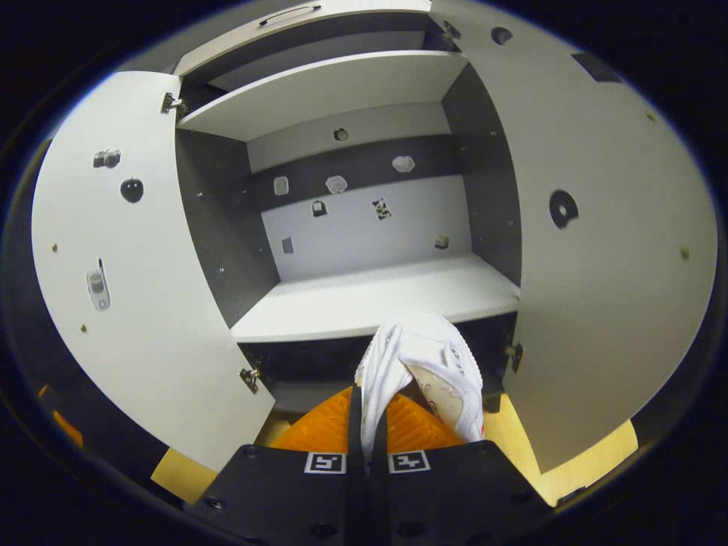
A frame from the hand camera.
**Question:** Next, the distance between the spot at <334, 455> and the spot at <330, 152>. Give it in m. Digits only.
**Answer:** 0.59

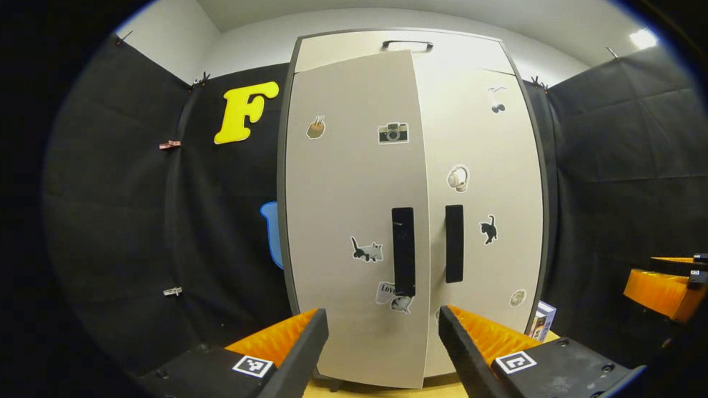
**Question:** Next, the distance between the spot at <257, 280> and the spot at <329, 236>. Give it in m. Digits only.
**Answer:** 0.65

